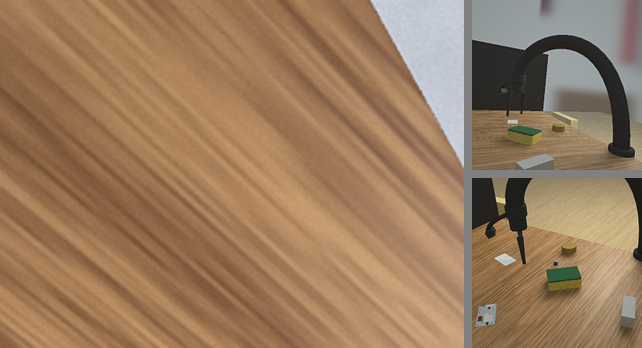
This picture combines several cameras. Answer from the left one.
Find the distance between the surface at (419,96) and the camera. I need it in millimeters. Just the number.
163

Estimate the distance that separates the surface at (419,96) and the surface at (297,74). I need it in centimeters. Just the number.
2.6

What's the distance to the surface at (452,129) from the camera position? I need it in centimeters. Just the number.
16.5

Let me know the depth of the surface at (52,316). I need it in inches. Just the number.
6.9

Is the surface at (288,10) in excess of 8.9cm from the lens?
yes

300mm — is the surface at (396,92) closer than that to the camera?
yes

